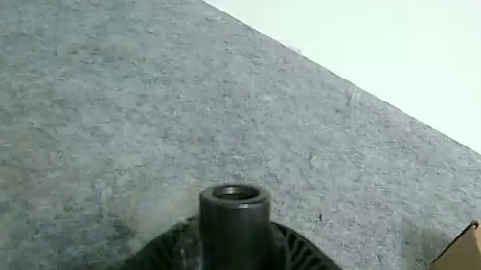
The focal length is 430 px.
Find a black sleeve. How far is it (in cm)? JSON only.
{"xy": [234, 254], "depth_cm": 11.0}
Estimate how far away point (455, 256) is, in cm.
26.2
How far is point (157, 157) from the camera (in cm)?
28.7
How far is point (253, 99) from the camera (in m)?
0.38
